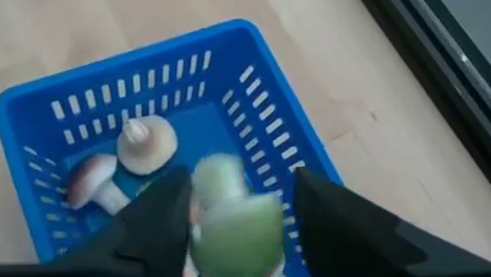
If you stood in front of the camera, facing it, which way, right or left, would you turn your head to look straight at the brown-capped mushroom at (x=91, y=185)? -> right
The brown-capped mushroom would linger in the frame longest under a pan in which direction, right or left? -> left
